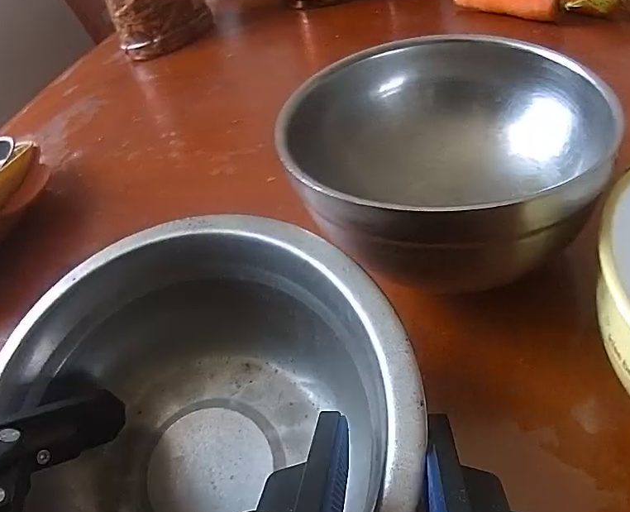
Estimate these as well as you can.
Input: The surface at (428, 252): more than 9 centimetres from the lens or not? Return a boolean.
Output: True
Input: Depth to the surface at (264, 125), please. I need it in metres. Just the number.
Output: 0.306
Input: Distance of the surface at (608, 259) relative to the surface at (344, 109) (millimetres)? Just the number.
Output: 117
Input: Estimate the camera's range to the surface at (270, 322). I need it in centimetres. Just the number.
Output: 16.7
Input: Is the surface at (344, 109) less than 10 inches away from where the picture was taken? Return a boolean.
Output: True
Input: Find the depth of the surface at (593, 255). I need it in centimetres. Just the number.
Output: 18.0
